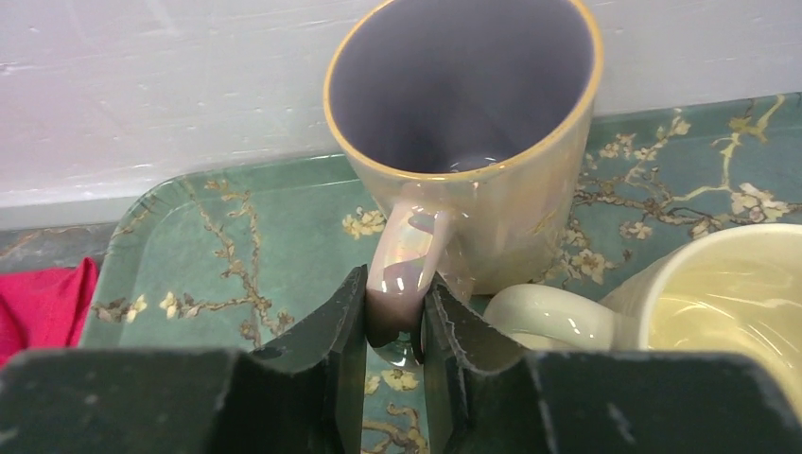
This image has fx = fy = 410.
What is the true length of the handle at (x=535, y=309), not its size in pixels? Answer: Best guess, 0.04 meters.
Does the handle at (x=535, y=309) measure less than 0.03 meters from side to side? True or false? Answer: True.
